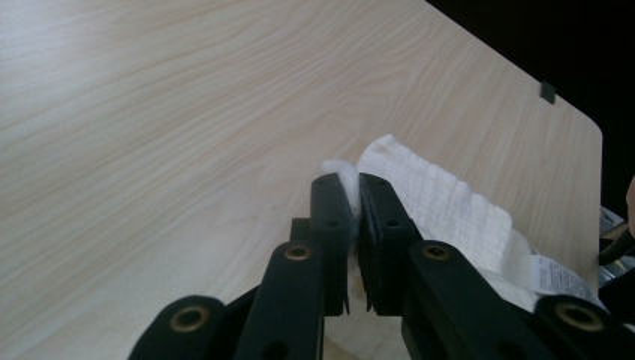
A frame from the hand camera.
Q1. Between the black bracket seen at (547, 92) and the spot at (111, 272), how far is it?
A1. roughly 0.507 metres

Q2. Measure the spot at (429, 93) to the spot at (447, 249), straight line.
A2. roughly 0.295 metres

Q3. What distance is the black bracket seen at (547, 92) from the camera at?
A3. roughly 0.423 metres

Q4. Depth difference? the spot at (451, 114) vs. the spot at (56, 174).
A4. roughly 0.153 metres

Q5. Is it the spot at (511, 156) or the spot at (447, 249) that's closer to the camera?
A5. the spot at (447, 249)

